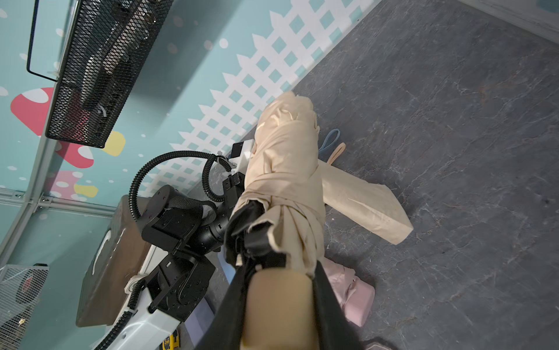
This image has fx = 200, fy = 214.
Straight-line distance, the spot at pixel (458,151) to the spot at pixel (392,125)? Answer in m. 0.102 m.
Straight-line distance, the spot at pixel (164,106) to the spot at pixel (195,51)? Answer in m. 0.180 m.
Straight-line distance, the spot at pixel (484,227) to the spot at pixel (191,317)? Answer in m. 0.590 m.
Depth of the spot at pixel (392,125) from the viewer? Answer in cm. 35.1 cm.
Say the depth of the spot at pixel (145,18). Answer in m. 0.283 m.
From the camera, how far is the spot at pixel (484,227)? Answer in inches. 9.5 in.
